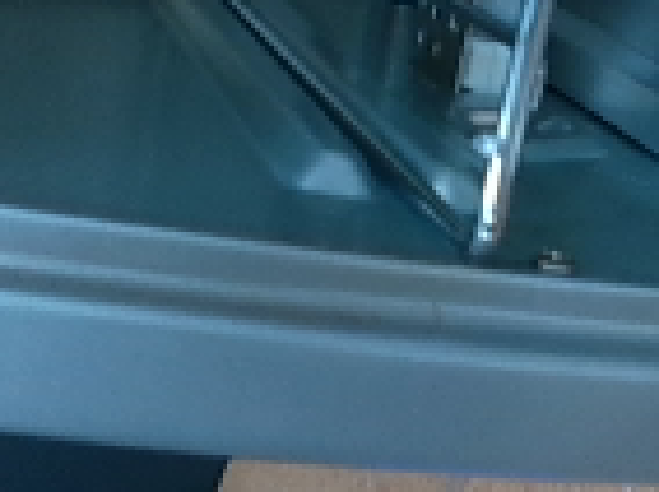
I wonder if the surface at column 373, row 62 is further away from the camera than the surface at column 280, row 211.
Yep
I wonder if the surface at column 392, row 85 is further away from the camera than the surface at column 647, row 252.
Yep
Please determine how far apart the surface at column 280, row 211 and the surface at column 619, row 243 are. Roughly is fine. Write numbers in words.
Five centimetres
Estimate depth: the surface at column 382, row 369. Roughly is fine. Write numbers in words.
Eighteen centimetres
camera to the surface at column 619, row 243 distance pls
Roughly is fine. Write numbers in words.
Twenty-one centimetres
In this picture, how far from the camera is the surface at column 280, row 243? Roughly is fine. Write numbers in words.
Eighteen centimetres
